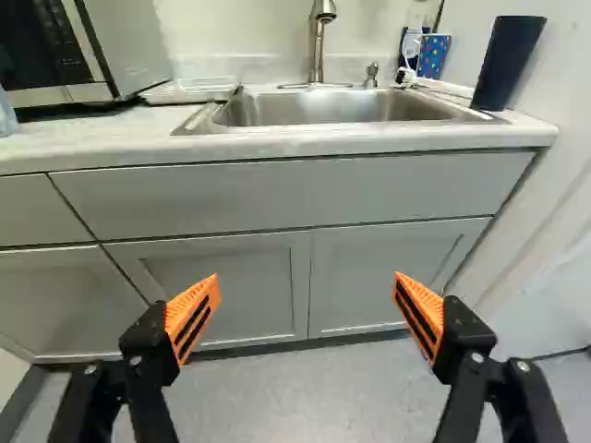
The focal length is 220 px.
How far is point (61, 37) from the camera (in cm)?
38.3
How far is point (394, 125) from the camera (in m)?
0.409
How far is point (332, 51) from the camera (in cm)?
79.0
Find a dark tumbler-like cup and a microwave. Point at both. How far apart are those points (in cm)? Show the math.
Dark tumbler-like cup: pixel (515, 32), depth ≈ 39.3 cm
Microwave: pixel (68, 51), depth ≈ 39.9 cm
Gap across the image ≈ 85.5 cm
Depth gap = 39.9 - 39.3 = 0.6 cm
Straight-line distance = √(gap across the image² + depth gap²) = √(85.5² + 0.6²) = 85.5 cm
